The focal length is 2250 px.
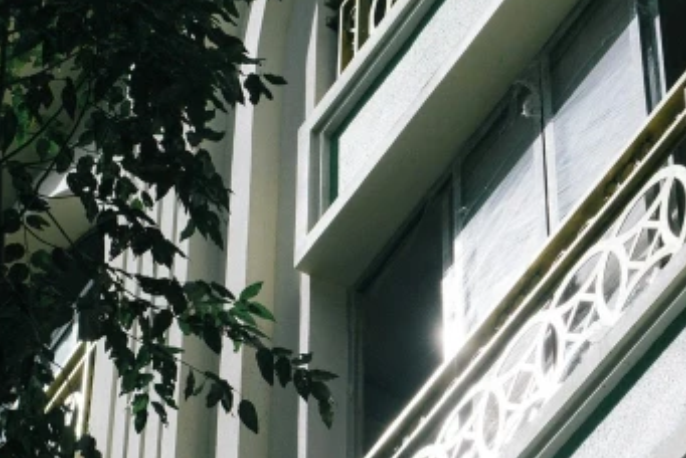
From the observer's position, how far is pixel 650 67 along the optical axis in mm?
8230

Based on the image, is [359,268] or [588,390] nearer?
[588,390]

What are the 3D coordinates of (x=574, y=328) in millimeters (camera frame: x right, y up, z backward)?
(789, -340, -7685)

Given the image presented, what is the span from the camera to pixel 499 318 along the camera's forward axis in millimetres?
8269

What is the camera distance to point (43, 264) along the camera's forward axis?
7272 millimetres

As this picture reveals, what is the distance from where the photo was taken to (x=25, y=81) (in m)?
8.22

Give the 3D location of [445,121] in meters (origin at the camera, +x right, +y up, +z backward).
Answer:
(0.43, 0.45, -9.40)

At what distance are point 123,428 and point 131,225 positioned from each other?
2.50m

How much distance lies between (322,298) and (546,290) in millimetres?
2017

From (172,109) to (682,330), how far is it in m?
2.04

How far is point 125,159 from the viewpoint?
25.5ft

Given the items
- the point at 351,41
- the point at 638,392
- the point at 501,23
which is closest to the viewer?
the point at 638,392

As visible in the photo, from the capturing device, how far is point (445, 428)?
8.22m

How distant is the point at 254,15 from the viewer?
1116 cm

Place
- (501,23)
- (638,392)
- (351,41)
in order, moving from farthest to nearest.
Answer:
(351,41) → (501,23) → (638,392)

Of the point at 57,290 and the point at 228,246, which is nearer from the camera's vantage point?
the point at 57,290

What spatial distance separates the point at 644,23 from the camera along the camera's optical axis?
8.45 meters

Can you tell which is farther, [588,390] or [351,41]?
[351,41]

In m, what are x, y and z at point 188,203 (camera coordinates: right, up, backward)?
(-0.53, 0.09, -7.68)

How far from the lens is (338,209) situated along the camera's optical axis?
380 inches

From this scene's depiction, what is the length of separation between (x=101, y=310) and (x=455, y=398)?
162 cm

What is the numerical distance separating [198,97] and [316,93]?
9.53ft

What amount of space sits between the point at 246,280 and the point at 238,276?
0.06m
